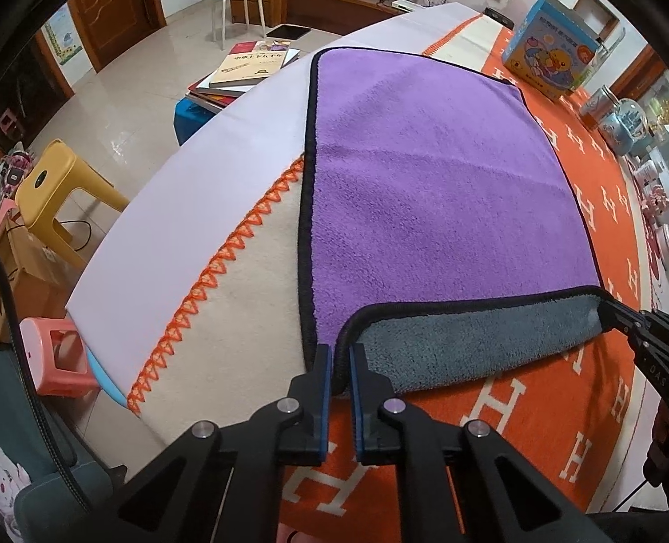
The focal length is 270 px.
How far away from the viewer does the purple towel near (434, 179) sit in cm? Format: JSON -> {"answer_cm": 18.0}
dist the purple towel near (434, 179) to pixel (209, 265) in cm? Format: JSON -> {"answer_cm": 16.1}
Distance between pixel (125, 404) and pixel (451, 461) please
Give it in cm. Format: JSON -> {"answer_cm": 17.4}
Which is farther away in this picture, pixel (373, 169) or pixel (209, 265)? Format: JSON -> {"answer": "pixel (373, 169)"}
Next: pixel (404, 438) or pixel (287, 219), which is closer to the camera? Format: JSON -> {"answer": "pixel (404, 438)"}
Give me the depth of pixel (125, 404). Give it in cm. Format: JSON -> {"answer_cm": 11.6}
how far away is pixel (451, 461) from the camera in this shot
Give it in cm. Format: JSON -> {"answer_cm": 5.8}
